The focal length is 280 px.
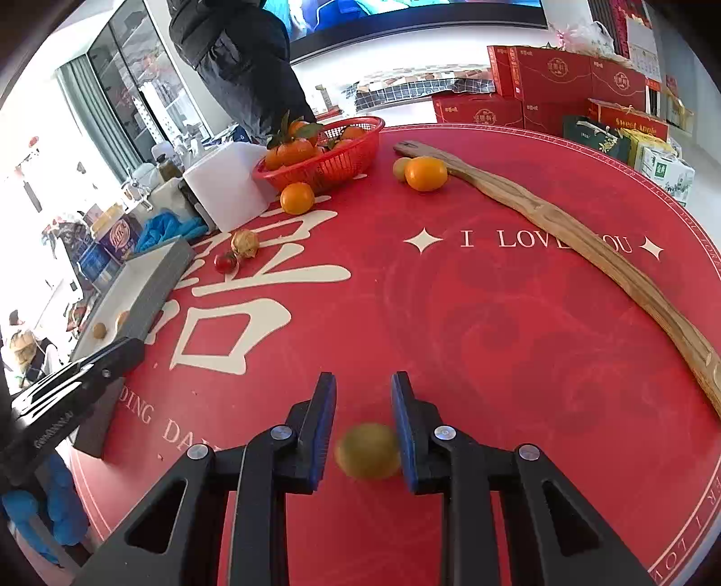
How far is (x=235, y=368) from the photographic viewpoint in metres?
0.171

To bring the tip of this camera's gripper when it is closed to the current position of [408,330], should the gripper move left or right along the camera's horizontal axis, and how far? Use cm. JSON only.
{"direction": "right", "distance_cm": 2.4}

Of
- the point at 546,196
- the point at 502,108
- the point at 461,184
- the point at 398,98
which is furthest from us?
the point at 398,98

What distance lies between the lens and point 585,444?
0.082 m

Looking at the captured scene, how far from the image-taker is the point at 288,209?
10.34 inches

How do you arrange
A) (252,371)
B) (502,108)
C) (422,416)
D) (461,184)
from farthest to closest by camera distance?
(502,108) > (461,184) > (252,371) > (422,416)

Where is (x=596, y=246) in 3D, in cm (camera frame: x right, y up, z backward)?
(15.2, 4.0, -13.1)

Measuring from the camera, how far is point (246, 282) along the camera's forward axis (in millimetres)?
228

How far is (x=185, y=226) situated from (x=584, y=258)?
0.451 metres

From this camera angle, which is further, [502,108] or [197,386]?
[502,108]

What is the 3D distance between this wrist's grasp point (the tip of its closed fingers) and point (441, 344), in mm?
44

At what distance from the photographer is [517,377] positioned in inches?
4.49

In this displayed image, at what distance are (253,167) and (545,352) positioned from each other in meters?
0.354

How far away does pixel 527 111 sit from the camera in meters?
0.865

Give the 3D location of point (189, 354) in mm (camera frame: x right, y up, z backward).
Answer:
(-144, -38, -196)

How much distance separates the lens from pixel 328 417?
96 millimetres

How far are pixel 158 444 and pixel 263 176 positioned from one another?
27.0 centimetres

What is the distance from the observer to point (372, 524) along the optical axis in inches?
3.64

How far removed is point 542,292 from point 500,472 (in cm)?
11.3

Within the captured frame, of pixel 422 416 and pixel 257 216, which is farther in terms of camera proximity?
pixel 257 216

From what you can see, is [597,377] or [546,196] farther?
[546,196]

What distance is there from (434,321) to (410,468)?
0.092 metres

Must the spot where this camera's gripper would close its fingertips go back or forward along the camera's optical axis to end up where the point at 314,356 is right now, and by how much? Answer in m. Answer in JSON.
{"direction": "forward", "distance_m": 0.029}

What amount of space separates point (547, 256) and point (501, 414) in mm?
109

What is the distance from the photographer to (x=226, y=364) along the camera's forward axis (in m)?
0.176

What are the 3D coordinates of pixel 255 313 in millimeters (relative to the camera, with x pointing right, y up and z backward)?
(-81, -4, -199)

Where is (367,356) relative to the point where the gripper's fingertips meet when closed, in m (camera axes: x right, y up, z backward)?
(0.001, 0.010, -0.018)
